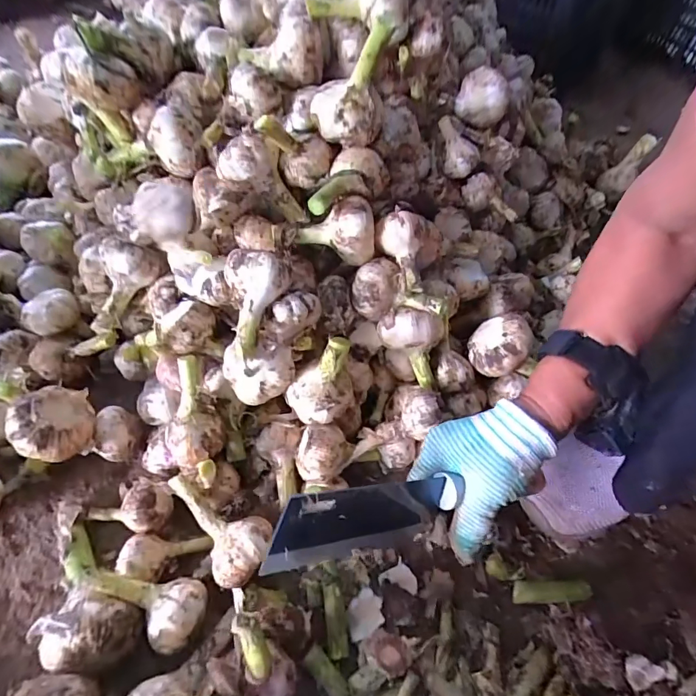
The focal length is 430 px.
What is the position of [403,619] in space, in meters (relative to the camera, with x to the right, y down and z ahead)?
(0.045, 0.224, 0.351)

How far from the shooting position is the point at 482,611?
0.370m

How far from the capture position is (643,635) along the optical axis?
363 millimetres

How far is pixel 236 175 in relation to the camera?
14.44 inches

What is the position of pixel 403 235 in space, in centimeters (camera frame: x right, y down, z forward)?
(4.9, -9.9, 37.2)

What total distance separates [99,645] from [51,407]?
7.50 inches

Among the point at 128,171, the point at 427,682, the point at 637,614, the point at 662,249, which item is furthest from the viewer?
the point at 128,171

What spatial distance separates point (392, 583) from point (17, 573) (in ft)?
1.053

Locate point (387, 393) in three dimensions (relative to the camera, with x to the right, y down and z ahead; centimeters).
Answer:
(4.2, 4.9, 45.1)

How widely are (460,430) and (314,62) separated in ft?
1.179

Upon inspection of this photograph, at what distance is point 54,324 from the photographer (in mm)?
438

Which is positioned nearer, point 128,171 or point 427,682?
point 427,682

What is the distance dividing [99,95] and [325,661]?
529mm

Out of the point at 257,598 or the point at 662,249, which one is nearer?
the point at 662,249

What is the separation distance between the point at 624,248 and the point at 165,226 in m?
0.344

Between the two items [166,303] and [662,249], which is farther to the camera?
[166,303]

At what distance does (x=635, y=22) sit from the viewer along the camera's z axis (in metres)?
1.125

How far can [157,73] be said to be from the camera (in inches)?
17.35

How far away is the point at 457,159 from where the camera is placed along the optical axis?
1.472 ft

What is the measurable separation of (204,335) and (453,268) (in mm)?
257

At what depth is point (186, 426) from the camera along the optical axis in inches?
14.03

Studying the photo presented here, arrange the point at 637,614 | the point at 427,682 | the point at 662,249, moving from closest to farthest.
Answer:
the point at 662,249 < the point at 427,682 < the point at 637,614

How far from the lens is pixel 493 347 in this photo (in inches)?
15.90
